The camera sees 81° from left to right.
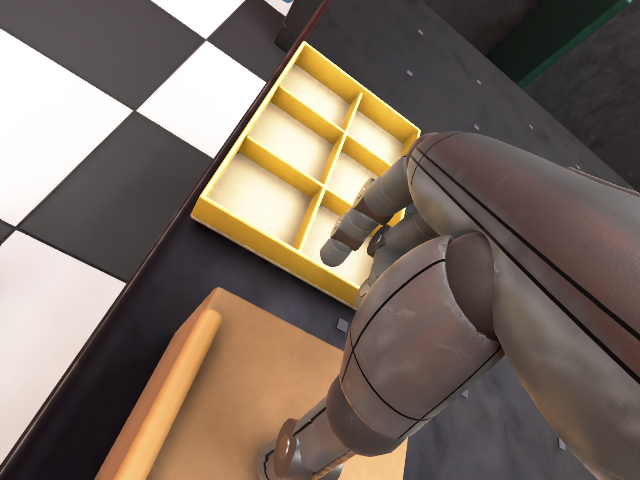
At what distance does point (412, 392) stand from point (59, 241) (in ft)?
3.491

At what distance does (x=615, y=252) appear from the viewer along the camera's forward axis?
0.199 feet

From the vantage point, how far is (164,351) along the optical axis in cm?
25.6

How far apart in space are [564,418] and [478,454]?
35.8 centimetres

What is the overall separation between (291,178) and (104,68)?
45.93 inches

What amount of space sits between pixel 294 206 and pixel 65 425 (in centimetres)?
23.4

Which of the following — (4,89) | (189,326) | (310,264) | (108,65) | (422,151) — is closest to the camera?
(422,151)

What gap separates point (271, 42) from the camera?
1.673 metres

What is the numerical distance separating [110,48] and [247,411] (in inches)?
56.63

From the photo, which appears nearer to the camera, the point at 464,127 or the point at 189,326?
the point at 189,326

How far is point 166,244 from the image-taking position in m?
0.291

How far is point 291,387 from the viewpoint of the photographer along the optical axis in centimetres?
18.2

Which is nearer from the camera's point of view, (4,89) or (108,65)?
(4,89)

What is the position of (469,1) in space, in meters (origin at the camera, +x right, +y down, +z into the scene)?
(0.539, -0.861, 1.346)

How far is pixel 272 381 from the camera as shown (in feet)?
0.586

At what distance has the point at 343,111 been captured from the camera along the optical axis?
461 mm

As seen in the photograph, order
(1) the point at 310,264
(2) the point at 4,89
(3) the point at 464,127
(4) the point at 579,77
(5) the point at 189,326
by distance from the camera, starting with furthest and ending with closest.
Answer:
(4) the point at 579,77
(2) the point at 4,89
(3) the point at 464,127
(1) the point at 310,264
(5) the point at 189,326

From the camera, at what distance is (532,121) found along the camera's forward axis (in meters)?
0.792

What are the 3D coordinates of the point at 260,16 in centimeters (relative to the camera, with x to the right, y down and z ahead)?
(-27.3, -102.6, 171.2)

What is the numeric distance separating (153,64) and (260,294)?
1.292 meters

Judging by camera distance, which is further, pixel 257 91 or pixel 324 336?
pixel 257 91

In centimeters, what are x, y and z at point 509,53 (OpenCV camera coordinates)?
(65.4, -64.3, 128.7)

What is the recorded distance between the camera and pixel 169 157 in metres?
1.172
